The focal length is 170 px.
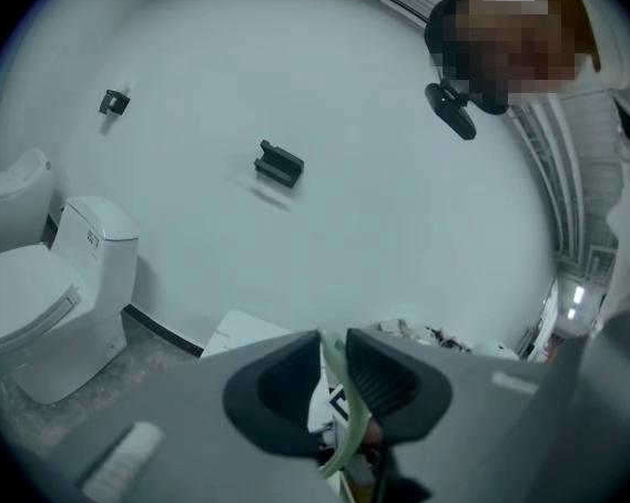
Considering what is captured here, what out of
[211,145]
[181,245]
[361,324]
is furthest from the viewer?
[361,324]

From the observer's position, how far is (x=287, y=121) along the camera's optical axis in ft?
1.93

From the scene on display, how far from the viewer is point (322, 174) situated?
25.48 inches

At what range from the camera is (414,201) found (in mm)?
686

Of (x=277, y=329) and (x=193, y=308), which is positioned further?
(x=193, y=308)

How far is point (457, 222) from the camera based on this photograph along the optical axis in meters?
0.72

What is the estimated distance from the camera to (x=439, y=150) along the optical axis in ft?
2.10

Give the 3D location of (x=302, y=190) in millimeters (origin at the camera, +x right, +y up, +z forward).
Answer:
(-54, 251, 658)

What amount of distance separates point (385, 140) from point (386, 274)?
2.058ft

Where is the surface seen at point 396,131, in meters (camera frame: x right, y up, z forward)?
(0.366, 0.558, 0.614)

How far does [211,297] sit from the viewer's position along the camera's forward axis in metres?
0.73

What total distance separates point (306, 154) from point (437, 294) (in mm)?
995

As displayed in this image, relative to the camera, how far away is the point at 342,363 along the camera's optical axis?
0.10 metres

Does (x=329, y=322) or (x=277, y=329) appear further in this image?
(x=329, y=322)

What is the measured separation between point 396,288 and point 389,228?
0.31 metres

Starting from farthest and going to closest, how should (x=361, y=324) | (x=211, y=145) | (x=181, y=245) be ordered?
(x=361, y=324)
(x=181, y=245)
(x=211, y=145)

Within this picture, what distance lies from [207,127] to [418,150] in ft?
3.17

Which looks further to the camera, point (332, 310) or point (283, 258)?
point (332, 310)

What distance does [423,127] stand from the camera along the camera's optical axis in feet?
2.01

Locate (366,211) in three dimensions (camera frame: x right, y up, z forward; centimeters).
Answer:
(22.1, 17.6, 68.7)

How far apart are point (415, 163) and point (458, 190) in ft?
1.03

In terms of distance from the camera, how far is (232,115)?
1.857ft

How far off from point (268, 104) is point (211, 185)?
0.42 meters
